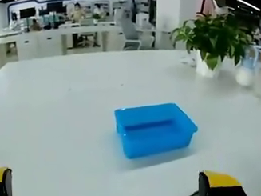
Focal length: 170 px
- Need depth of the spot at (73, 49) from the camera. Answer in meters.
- 4.38 m
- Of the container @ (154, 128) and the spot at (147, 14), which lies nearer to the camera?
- the container @ (154, 128)
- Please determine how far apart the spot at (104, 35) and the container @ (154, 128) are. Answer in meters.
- 2.90 m
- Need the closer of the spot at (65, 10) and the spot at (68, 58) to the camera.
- the spot at (68, 58)
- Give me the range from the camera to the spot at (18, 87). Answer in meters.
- 0.61 m
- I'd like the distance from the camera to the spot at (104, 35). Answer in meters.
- 2.99 m
